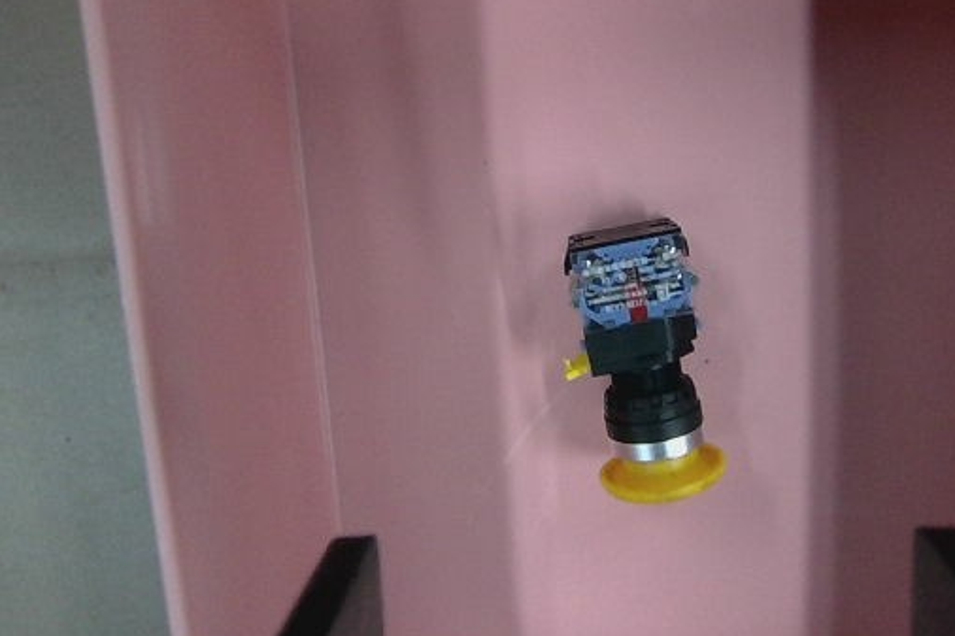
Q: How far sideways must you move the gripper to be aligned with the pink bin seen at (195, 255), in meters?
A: 0.097 to the left
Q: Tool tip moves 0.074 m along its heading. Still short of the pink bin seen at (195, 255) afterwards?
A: Nope.
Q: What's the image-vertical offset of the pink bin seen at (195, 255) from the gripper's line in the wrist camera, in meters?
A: 0.049 up
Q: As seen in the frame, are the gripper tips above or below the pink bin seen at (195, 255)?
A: Below.
